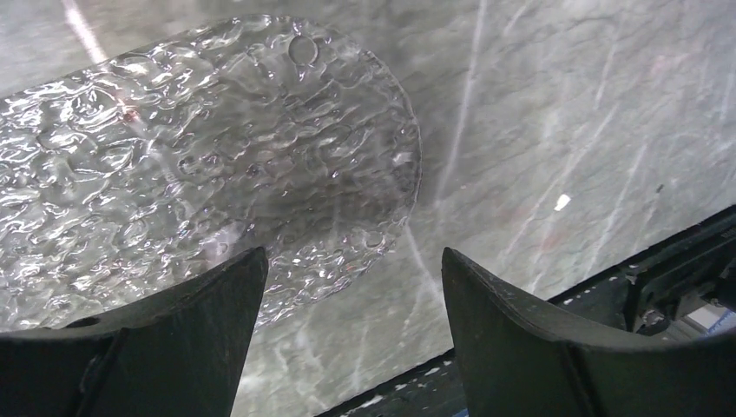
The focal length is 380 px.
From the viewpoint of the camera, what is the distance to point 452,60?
0.15 metres

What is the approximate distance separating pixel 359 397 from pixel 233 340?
13.3cm

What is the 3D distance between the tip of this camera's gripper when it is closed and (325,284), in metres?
0.03

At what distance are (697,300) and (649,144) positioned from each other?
0.580ft

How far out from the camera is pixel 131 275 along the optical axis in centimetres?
14.0

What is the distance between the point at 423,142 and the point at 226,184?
80 mm

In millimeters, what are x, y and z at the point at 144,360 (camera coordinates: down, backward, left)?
(28, -70, 42)

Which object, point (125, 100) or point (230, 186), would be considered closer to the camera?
point (125, 100)

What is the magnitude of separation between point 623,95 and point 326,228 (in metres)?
0.16

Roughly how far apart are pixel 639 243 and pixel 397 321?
0.590 feet

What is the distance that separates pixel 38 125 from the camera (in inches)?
4.33

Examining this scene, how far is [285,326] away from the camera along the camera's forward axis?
176 millimetres

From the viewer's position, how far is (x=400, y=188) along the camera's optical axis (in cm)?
16.4

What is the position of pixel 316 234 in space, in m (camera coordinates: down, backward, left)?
(0.010, -0.160, 0.022)

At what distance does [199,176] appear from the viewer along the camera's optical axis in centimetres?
13.2

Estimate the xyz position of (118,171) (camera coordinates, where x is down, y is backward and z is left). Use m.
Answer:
(-0.013, -0.123, 0.082)

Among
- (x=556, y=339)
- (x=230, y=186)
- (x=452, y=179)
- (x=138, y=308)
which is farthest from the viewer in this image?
(x=452, y=179)

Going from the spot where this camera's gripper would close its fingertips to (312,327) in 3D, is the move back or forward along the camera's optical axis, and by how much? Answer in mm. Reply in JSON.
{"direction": "forward", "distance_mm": 33}

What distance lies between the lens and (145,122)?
0.392 ft

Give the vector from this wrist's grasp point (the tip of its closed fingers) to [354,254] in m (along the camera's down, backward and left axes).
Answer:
(0.002, -0.022, 0.000)

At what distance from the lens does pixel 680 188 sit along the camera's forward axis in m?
0.24

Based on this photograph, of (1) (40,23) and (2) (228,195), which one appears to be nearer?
(1) (40,23)

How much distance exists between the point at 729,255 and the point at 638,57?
0.21 m

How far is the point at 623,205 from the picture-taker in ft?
0.74

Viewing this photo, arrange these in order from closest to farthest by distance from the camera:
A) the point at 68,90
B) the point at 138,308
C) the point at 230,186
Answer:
the point at 138,308 < the point at 68,90 < the point at 230,186

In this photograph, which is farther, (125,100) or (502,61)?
(502,61)

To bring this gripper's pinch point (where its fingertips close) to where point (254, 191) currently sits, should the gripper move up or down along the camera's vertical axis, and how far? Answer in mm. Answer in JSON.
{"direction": "up", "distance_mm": 25}
